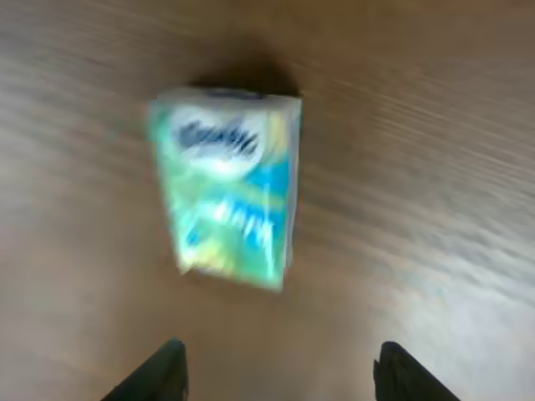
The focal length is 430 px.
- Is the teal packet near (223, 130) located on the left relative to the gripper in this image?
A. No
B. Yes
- B. Yes
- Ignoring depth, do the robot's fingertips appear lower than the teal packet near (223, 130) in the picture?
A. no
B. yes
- B. yes
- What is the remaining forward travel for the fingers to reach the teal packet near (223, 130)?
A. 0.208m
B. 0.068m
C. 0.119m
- B. 0.068m
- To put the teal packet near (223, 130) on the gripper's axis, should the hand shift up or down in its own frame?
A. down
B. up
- B. up
